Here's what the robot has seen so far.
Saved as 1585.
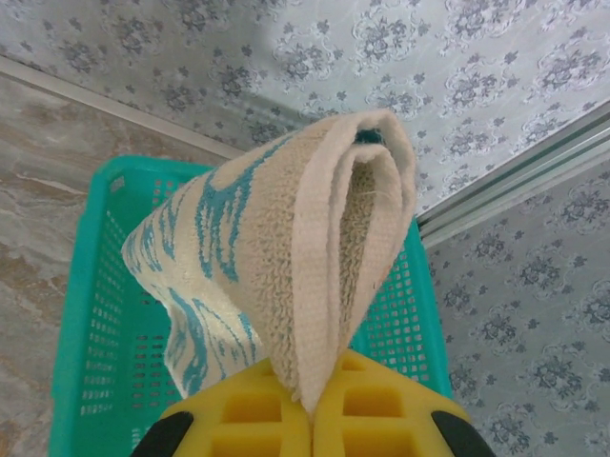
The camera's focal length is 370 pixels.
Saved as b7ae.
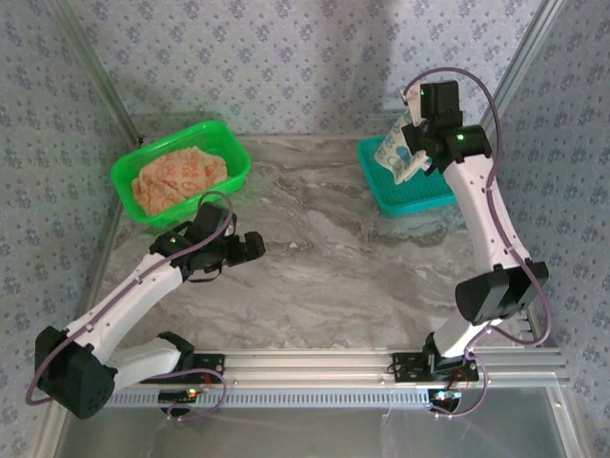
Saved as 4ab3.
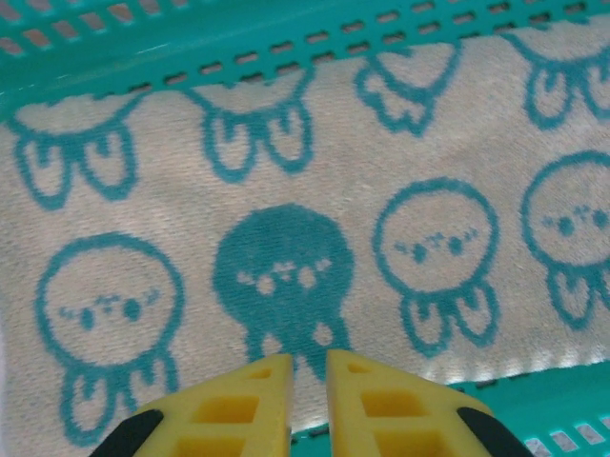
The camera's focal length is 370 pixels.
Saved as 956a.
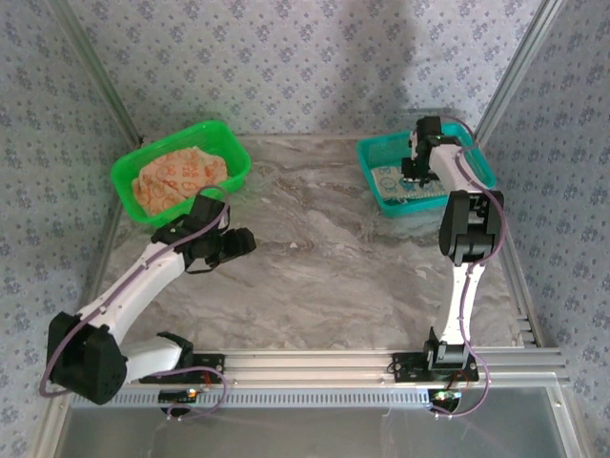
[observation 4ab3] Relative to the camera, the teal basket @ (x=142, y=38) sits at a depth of 142 mm.
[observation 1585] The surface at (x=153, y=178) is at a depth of 350 mm.
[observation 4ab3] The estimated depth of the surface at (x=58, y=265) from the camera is 121 mm.
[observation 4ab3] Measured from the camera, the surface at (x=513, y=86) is 130 mm away.
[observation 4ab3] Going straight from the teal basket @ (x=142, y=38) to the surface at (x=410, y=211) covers 121 mm.
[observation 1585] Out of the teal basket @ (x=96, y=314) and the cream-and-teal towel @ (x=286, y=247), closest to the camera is the cream-and-teal towel.
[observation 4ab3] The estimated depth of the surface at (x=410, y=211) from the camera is 128 mm.
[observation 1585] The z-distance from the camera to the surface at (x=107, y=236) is 323 mm.
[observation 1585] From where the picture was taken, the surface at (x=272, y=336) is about 70 mm away.
